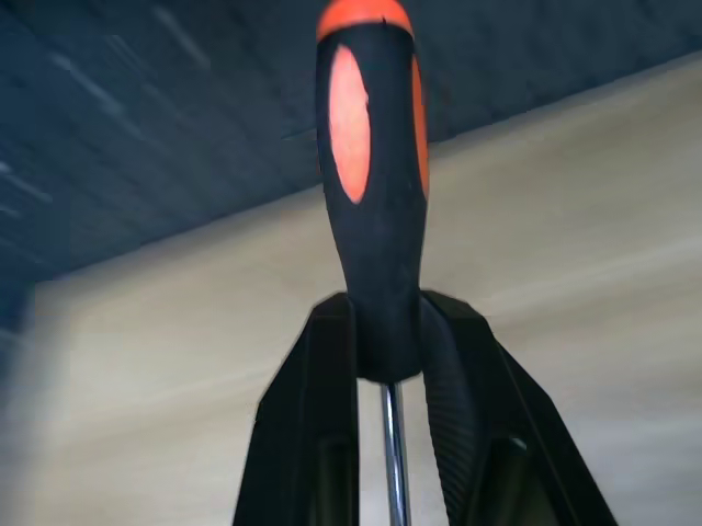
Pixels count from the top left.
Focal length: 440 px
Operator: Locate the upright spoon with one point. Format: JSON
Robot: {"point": null}
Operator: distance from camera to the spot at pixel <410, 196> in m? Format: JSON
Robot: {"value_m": 0.084}
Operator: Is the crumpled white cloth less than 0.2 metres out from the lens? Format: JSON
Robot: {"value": null}
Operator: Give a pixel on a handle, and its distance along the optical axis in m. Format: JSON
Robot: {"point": [371, 186], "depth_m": 0.084}
